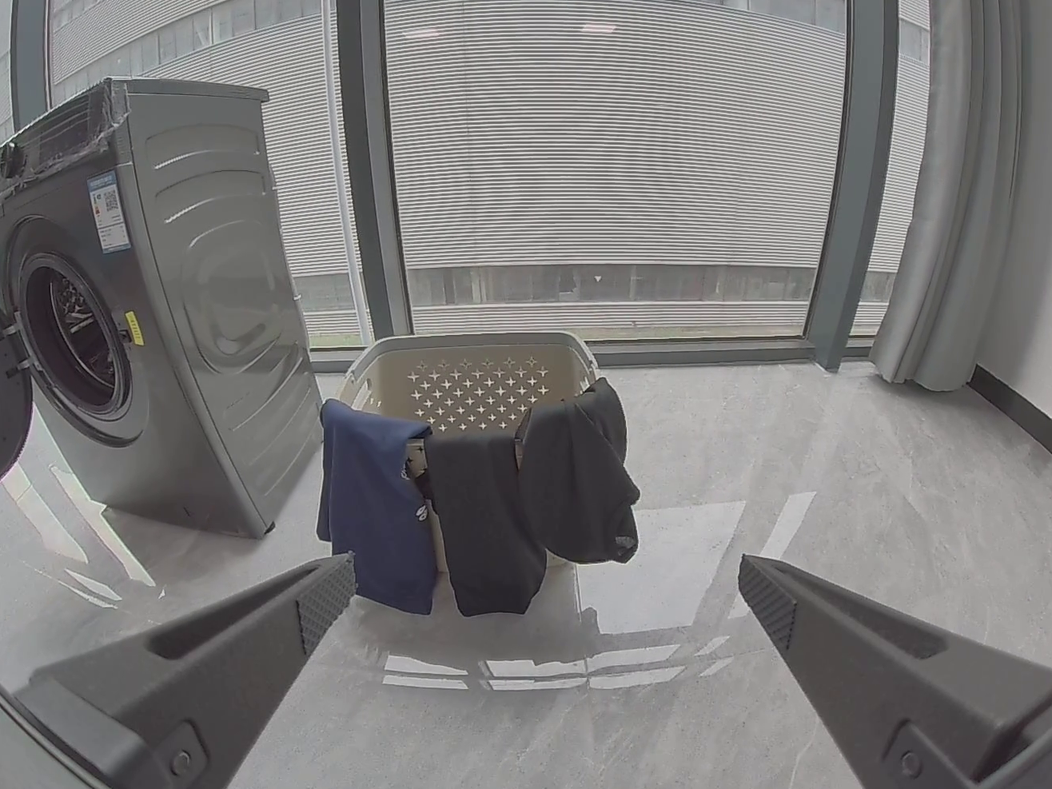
Operator: Point to the beige laundry basket, then give the depth in cm.
Robot: [471, 384], 77 centimeters
Operator: What's the black garment near [537, 492]'s width? Round it. Reply in plain English.
Robot: Looks like 14 centimeters.
Operator: Where in the image do you see the blue garment, and how far from the camera (in cm)?
Robot: [373, 508], 50 centimeters
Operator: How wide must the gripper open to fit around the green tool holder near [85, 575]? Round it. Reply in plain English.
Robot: I can't spot any green tool holder.
Operator: is there a grey washing machine here
Robot: yes
